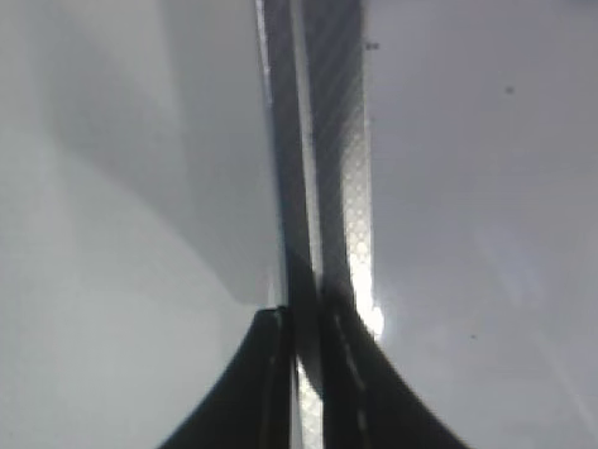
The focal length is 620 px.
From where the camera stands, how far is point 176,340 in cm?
17.4

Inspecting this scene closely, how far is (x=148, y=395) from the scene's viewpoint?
0.601 feet

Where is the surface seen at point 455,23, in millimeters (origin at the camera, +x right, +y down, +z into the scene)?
(33, -42, 129)

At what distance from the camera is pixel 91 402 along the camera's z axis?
0.179 meters

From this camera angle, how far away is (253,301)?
0.167 meters

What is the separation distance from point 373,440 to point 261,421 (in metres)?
0.015

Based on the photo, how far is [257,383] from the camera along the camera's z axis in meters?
0.090

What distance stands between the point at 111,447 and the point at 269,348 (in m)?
0.114

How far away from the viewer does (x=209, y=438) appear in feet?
0.253

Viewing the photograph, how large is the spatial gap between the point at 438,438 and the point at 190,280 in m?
0.096

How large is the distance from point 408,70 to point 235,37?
3.8 cm

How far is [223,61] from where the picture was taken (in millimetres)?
131

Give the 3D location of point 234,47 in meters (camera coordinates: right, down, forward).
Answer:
(-0.014, -0.037, 0.130)

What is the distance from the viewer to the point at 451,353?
16.6cm

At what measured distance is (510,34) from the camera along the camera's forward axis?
0.129 meters

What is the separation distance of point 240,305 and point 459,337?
58 millimetres

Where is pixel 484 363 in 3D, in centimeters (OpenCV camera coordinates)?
(4.9, 3.7, 16.8)
